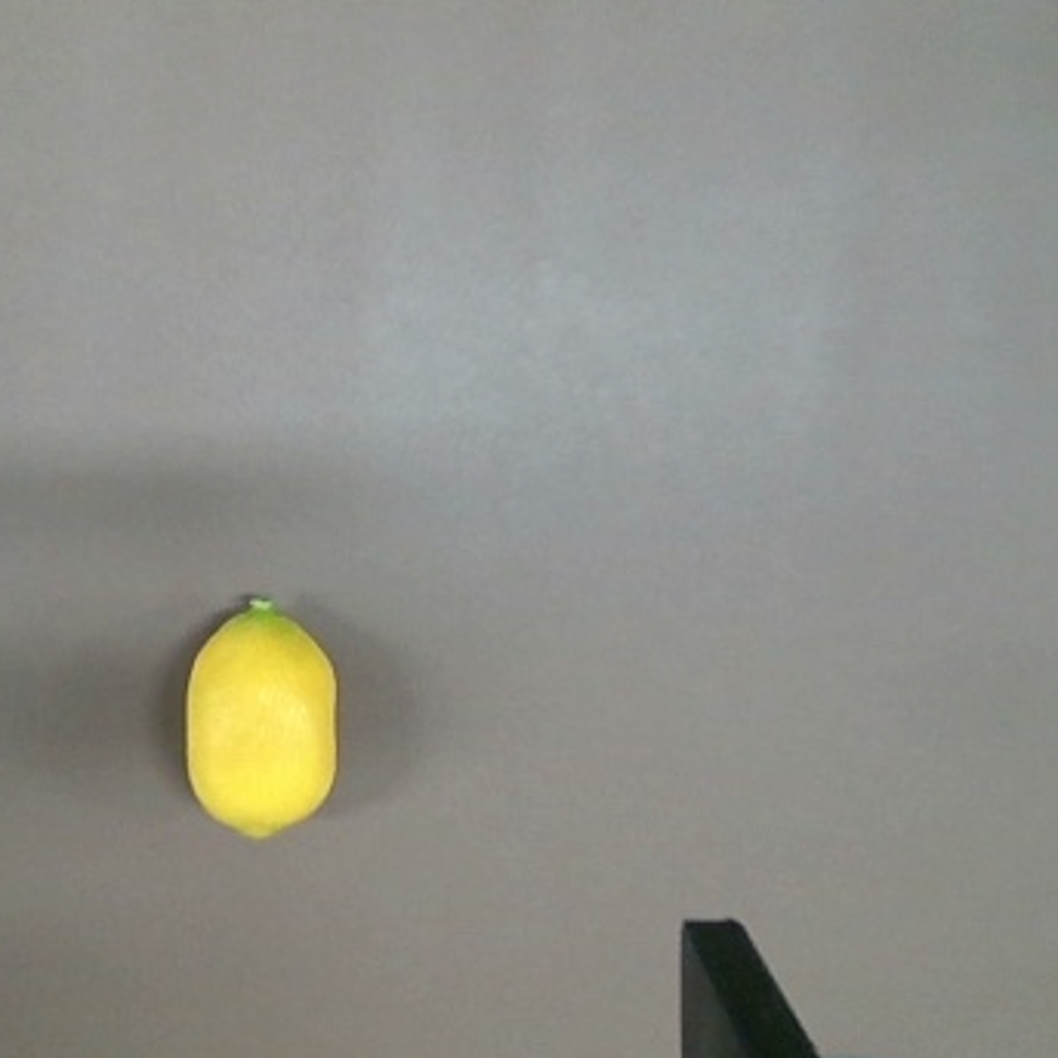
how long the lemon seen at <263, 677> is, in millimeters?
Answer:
Around 91 millimeters long.
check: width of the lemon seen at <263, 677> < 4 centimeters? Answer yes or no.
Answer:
no
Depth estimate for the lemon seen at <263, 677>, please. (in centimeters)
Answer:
About 44.1 centimeters from the camera.
